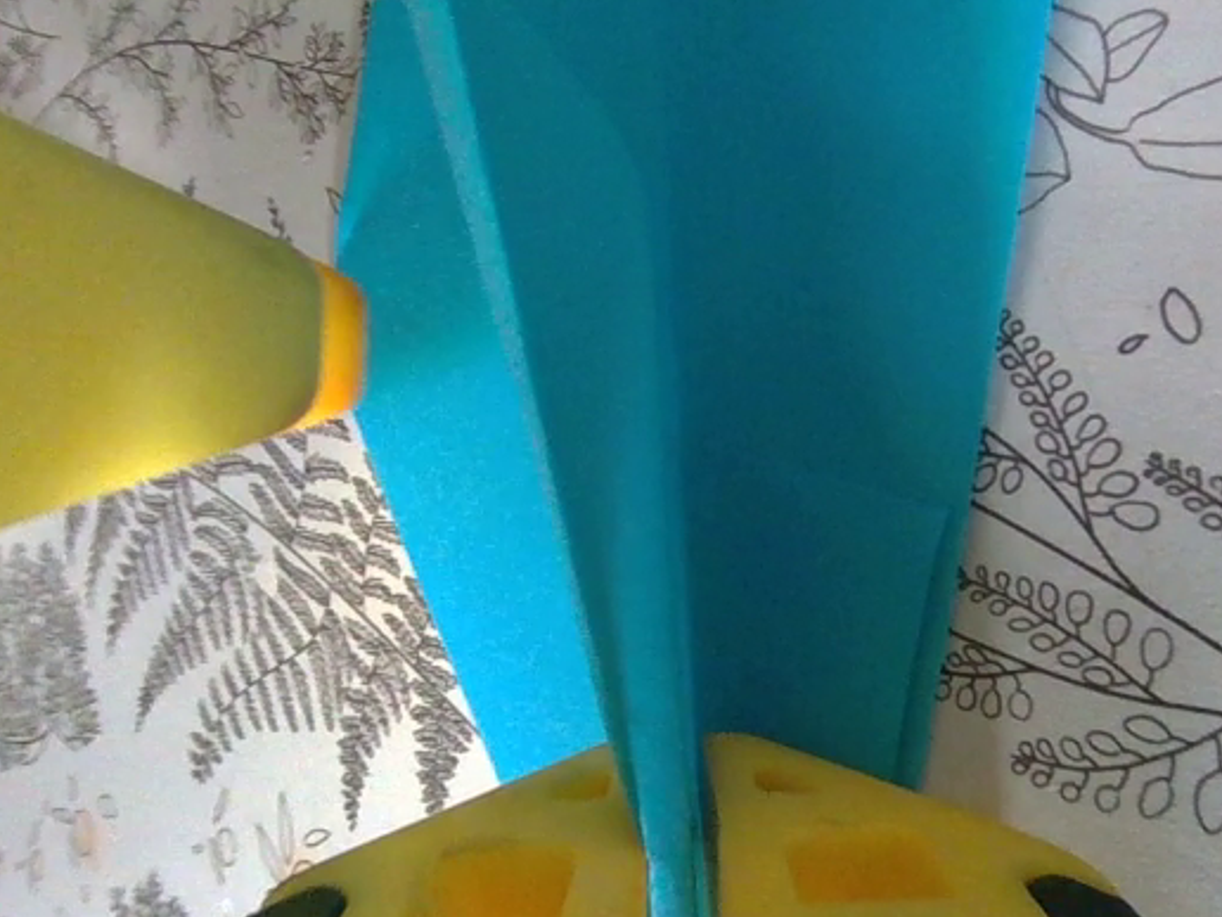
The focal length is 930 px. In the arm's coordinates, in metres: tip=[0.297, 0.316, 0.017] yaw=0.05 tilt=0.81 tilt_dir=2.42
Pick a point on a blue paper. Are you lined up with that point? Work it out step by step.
Blue paper: pixel (699, 114)
Spot straight below the gripper: (710, 770)
Offset right in the picture ≈ 0.008 m
Offset up in the picture ≈ 0.065 m
Picture right, in the arm's axes = (cos(yaw), sin(yaw)) = (cos(0.05), sin(0.05)) = (0.999, 0.050)
Picture up, in the arm's axes = (-sin(yaw), cos(yaw)) = (-0.050, 0.999)
Move = offset right × picture right + offset up × picture up = 0.008 × (0.999, 0.050) + 0.065 × (-0.050, 0.999) = (0.005, 0.065) m
Target = tip + move = (0.297, 0.316) + (0.005, 0.065) = (0.302, 0.381) m
Distance to move = √(0.005² + 0.065²) = 0.065 m
Lined up (within 0.02 m)? 0.065 ≥ 0.02, so no
